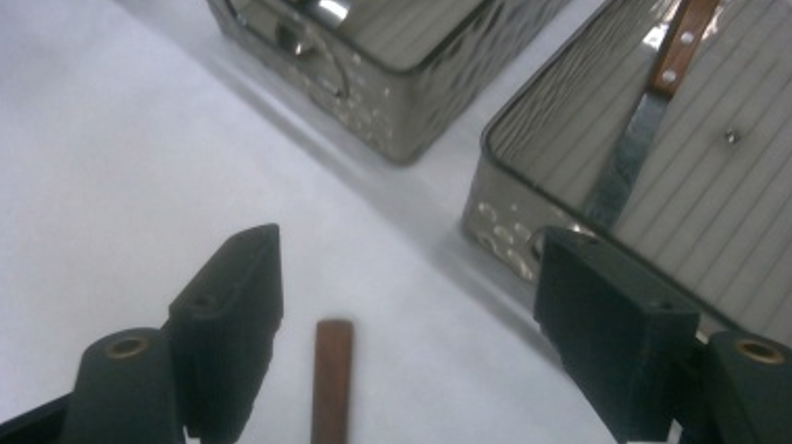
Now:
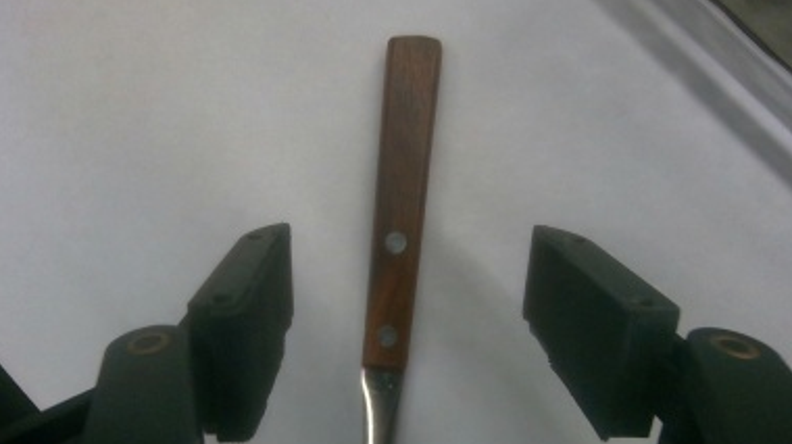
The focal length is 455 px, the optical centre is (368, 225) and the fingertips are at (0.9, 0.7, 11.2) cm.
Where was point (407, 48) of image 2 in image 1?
[327, 332]
